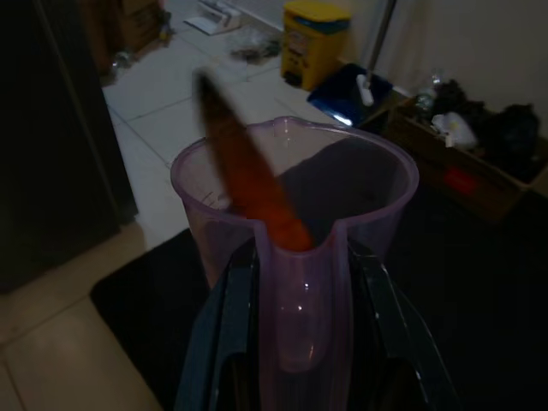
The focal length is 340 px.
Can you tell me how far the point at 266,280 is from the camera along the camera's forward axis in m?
0.086

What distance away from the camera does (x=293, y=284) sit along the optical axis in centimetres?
9.4

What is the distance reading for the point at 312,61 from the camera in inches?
49.74

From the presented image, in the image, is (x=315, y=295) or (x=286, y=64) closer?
(x=315, y=295)

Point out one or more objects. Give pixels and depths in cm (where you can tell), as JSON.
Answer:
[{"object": "jug", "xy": [306, 317], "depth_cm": 9.5}, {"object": "carrot", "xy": [248, 184]}]

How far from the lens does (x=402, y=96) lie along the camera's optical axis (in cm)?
123.6

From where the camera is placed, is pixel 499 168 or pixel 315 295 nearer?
pixel 315 295

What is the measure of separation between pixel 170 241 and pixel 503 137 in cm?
91.8

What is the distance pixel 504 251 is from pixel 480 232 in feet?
0.234

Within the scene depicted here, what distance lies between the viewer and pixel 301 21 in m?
1.201

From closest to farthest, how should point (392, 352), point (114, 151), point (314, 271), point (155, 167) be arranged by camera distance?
point (392, 352)
point (314, 271)
point (114, 151)
point (155, 167)

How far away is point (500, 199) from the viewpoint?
88.8 centimetres

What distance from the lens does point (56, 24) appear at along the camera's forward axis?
50.6 centimetres

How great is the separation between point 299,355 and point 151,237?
0.826m

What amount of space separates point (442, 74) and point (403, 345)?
125.1cm

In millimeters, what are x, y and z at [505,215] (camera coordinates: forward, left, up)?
(963, -653, -28)

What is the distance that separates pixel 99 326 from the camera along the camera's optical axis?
746 mm

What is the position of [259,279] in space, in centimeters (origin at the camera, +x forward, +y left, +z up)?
(8.3, 0.4, -1.8)
